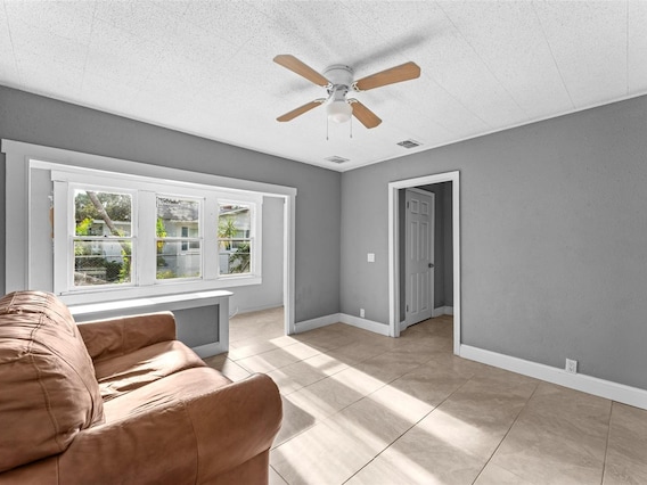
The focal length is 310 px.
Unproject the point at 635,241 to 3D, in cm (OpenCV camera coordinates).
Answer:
(252, 0, 237)

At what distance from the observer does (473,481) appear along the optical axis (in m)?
1.68

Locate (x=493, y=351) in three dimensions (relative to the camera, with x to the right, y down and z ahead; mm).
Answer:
(1818, 1157, 3201)

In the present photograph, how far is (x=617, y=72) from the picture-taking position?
6.78 ft

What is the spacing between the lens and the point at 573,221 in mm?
2682

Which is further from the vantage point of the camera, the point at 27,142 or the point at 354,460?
the point at 27,142

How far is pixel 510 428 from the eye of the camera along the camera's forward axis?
212 centimetres

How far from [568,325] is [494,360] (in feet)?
2.63

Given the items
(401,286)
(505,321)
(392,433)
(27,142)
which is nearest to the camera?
(392,433)

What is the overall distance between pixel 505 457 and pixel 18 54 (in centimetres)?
403

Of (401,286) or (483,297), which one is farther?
(401,286)

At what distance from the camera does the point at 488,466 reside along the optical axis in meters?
1.78

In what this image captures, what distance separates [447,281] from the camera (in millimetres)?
5587

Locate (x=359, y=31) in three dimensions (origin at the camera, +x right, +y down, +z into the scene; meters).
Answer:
(0.21, -1.21, 1.75)

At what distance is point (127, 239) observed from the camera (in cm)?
481

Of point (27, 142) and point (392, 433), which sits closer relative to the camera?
point (392, 433)

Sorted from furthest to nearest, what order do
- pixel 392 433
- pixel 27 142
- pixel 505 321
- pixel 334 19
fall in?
pixel 505 321 > pixel 27 142 > pixel 392 433 > pixel 334 19

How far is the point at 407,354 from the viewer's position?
3555 millimetres

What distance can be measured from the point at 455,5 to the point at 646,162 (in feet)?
6.93

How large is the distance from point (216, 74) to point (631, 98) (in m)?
3.25

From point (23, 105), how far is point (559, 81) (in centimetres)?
418

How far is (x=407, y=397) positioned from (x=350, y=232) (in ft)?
9.01

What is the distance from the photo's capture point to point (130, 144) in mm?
3102
